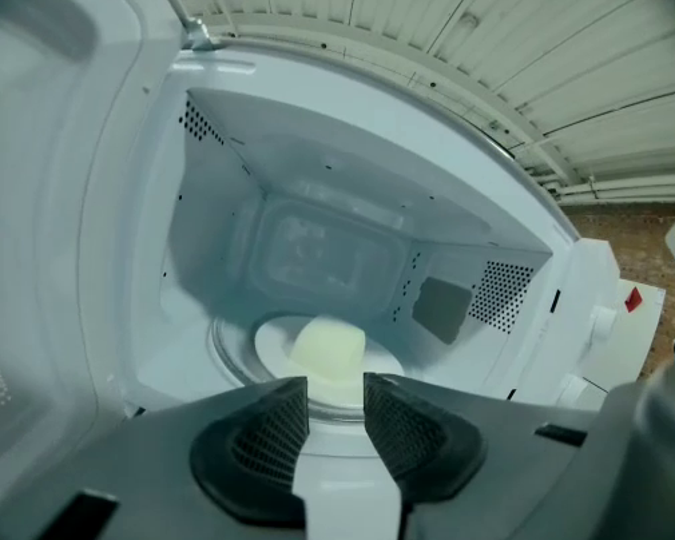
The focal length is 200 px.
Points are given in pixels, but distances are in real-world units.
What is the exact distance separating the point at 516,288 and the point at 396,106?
0.18m

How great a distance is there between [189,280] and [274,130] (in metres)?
0.17

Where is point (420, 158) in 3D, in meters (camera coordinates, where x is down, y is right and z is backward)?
(-0.061, 0.045, -0.098)

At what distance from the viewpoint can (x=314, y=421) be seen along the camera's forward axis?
119 mm

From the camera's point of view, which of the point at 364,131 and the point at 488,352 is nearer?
the point at 364,131

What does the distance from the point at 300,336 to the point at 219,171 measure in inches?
6.29

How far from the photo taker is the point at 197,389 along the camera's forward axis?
0.353 feet

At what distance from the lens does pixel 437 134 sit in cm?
9.4

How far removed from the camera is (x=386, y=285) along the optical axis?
379 mm

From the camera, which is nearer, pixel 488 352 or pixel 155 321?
pixel 155 321

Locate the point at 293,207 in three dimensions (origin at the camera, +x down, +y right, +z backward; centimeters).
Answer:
(-10.5, -7.3, -32.8)

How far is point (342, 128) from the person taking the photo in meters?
0.09

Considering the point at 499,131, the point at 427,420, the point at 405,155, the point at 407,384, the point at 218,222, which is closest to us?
the point at 427,420

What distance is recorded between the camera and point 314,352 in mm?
161

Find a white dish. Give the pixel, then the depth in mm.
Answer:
[277, 342], 172 mm

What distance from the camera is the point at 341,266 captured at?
1.183ft

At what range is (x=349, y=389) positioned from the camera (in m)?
0.15

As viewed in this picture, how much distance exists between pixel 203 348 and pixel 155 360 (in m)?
0.04
